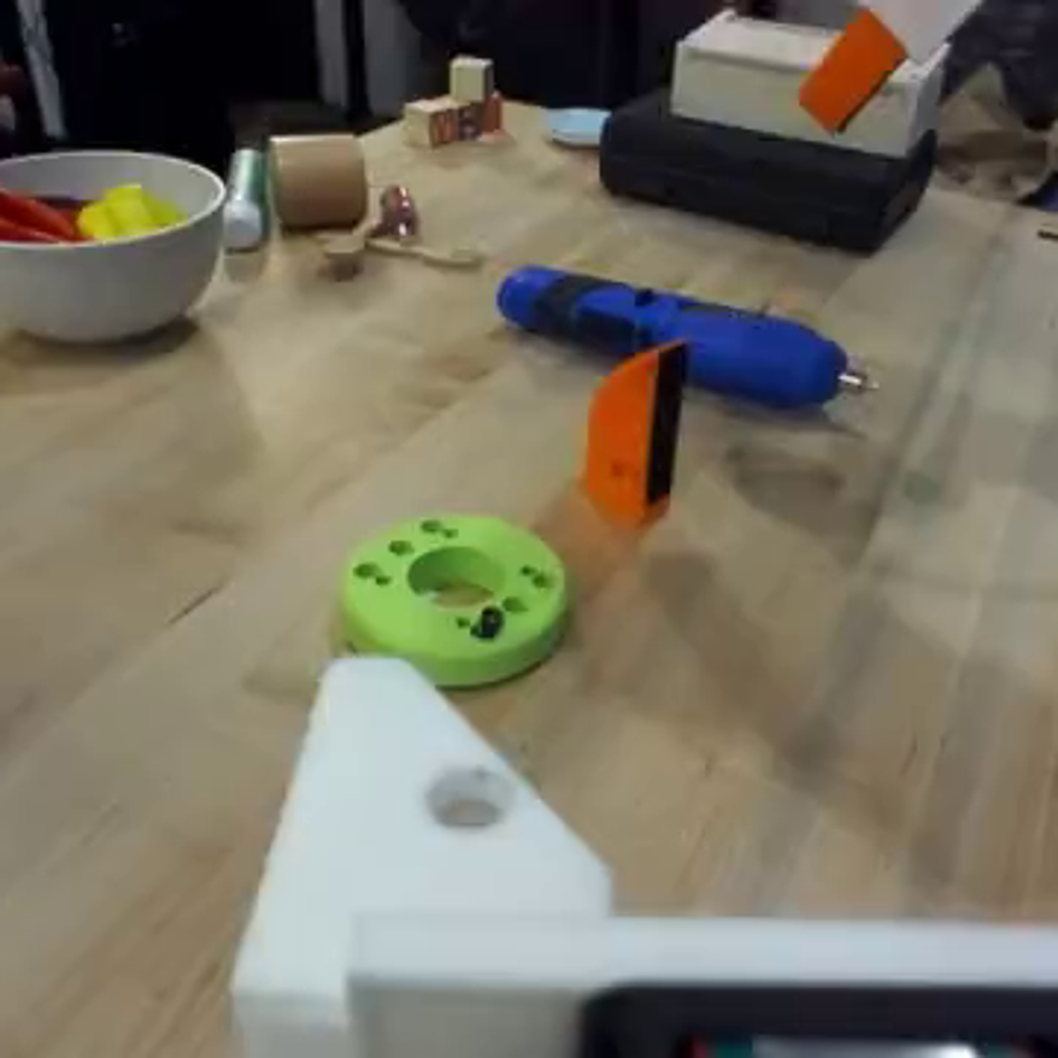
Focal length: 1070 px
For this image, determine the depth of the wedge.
About 47.2 cm.
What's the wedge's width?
About 4.1 cm.
